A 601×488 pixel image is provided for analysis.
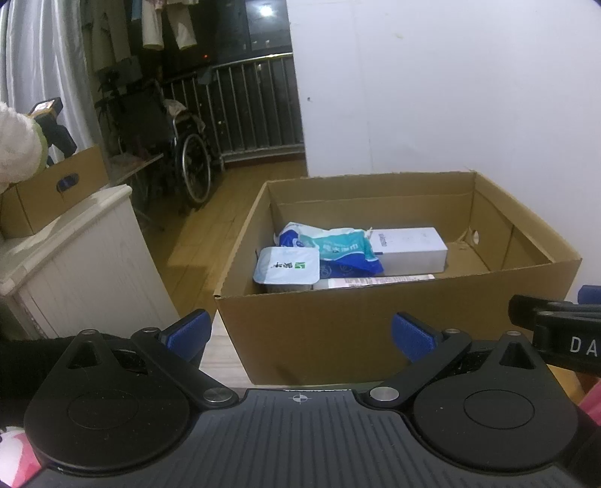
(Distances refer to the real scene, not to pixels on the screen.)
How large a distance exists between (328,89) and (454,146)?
589 millimetres

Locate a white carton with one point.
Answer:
(410, 249)

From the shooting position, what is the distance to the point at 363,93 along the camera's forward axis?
1001 millimetres

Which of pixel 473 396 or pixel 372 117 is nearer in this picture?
pixel 473 396

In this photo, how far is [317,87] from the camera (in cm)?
103.1

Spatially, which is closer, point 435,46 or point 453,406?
point 453,406

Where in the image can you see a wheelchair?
(166, 149)

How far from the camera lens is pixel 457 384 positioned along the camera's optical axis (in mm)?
63

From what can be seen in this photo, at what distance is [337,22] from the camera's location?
0.841 metres

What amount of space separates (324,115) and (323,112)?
16mm

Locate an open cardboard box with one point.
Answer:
(351,332)

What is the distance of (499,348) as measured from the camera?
7.7cm

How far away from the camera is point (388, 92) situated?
97.6cm

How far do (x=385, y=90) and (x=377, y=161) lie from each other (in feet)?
1.044

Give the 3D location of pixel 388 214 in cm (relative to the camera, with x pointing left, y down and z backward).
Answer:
(-12.3, -7.5, -43.2)

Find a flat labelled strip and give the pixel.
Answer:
(375, 280)

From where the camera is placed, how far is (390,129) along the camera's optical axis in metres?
1.066

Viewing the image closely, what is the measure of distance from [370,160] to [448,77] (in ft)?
1.691

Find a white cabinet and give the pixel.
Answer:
(74, 262)

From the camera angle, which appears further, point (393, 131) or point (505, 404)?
point (393, 131)

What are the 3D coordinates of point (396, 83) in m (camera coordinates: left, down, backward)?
(-0.348, -0.724, -0.946)

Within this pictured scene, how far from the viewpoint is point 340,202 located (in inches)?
16.36

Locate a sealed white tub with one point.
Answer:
(287, 265)
